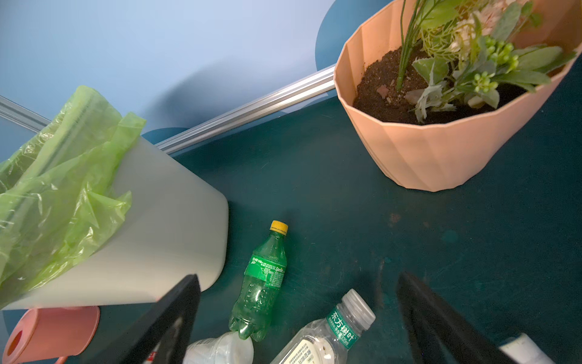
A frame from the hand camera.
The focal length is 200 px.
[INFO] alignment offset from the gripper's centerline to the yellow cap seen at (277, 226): 0.021 m left / 0.158 m down.
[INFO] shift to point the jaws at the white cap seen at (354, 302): 0.081 m right / 0.168 m down.
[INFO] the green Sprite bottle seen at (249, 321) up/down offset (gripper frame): 0.227 m down.
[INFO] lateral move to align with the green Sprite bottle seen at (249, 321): 0.058 m left.
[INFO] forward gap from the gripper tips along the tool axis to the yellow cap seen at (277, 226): 0.211 m.
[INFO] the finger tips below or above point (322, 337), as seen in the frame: Above.
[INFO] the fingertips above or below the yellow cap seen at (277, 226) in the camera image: Below.
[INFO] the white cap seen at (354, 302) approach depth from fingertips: 0.093 m.
